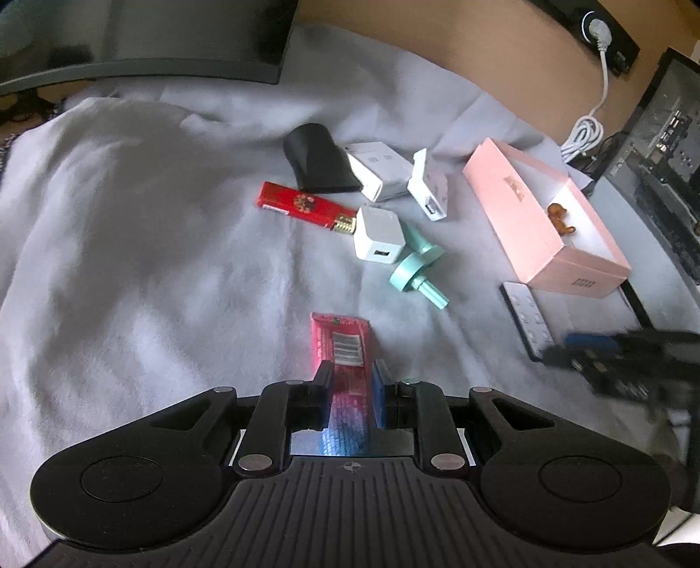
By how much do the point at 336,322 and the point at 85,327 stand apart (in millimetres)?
157

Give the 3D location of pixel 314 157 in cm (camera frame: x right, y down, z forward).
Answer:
(-3.2, -11.5, 26.8)

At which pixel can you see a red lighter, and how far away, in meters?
(302,202), 0.249 meters

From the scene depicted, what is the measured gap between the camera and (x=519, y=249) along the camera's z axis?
31.7cm

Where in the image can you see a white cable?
[584,135]

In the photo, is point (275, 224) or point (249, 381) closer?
point (249, 381)

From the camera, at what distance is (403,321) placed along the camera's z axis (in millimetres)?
229

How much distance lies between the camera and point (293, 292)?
21.4 cm

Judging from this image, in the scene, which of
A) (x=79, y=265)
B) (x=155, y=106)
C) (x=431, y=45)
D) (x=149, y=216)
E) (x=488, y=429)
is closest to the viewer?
(x=488, y=429)

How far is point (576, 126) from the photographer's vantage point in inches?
16.09

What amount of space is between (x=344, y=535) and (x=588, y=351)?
0.654ft

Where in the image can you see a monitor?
[145,39]

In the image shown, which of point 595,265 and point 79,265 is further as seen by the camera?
point 595,265

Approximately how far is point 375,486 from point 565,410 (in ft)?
0.841

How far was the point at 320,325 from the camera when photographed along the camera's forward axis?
0.199m

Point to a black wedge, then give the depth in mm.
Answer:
(319, 159), 269 mm

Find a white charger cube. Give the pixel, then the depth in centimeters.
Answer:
(378, 233), 24.8 centimeters

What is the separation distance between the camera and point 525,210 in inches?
12.15

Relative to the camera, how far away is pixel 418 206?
32.3 centimetres

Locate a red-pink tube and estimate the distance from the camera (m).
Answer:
[344,349], 0.190 m

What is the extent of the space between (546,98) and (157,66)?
1.785ft

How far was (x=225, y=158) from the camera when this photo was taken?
26.0 cm

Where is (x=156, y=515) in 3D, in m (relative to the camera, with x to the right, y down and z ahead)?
(-0.034, 0.040, 0.039)
